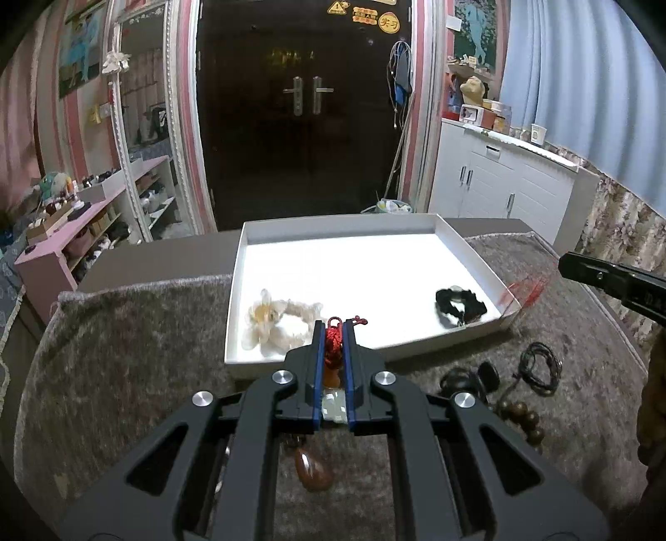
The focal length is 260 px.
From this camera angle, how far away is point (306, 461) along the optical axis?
0.515 ft

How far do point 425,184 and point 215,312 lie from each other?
1.70 m

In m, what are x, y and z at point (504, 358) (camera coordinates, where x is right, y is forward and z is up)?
(0.197, 0.234, -0.107)

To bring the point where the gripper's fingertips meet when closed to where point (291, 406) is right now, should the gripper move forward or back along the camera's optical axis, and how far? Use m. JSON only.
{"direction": "back", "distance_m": 0.064}

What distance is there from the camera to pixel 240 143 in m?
1.52

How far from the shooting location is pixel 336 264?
0.36 meters

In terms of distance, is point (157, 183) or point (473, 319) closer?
point (473, 319)

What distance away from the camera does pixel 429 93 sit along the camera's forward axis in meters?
1.31

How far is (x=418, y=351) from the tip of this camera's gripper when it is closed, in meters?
0.15

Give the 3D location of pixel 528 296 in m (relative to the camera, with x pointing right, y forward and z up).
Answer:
(0.307, 0.317, -0.048)

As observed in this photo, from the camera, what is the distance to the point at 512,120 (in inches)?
46.81

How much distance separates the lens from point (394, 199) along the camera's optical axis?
6.579ft

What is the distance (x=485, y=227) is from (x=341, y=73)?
148.7 cm

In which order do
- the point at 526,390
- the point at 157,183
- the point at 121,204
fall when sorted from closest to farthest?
the point at 526,390, the point at 121,204, the point at 157,183

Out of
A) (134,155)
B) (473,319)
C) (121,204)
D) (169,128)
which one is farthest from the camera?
(134,155)

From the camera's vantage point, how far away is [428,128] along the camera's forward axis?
1.43 metres

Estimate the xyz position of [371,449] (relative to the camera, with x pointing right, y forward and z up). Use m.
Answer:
(0.031, 0.169, -0.149)

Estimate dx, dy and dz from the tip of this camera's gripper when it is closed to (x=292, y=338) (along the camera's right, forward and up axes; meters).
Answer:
(-0.039, 0.110, -0.035)

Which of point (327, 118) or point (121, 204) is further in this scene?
point (327, 118)

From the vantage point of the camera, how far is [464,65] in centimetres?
109.6

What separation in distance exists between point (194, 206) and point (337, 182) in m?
1.03

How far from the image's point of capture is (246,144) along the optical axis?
1.53 metres

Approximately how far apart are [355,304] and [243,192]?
66.59 inches

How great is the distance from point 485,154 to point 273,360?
4.598 ft

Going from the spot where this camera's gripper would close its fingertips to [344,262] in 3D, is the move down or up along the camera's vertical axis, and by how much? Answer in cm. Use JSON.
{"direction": "up", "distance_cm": 4.0}

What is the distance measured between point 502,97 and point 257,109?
1.73 meters

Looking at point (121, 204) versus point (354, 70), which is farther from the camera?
point (354, 70)
